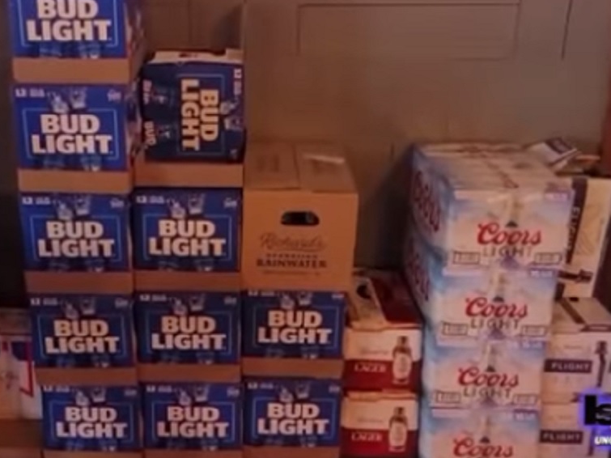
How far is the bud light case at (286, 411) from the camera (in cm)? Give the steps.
Opposite edges: (243, 411), (339, 411)
True span ≈ 20.7 cm
Span in pixels = 339 - 243 = 96 px
Focal length ≈ 910 px
Depth = focal length × true span / span in pixels = 910 × 20.7 / 96 = 196.2 cm
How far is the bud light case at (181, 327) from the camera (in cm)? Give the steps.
Opposite edges: (135, 327), (241, 327)
True span ≈ 21.9 cm
Span in pixels = 241 - 135 = 106 px
Depth = focal length × true span / span in pixels = 910 × 21.9 / 106 = 188.0 cm
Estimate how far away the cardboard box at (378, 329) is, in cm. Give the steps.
Opposite edges: (384, 270), (382, 390)
True span ≈ 26.1 cm
Span in pixels = √((384 - 382)² + (390 - 270)²) = 120 px
Depth = focal length × true span / span in pixels = 910 × 26.1 / 120 = 197.9 cm
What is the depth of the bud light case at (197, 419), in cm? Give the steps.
Opposite edges: (143, 419), (242, 419)
True span ≈ 21.3 cm
Span in pixels = 242 - 143 = 99 px
Depth = focal length × true span / span in pixels = 910 × 21.3 / 99 = 195.8 cm
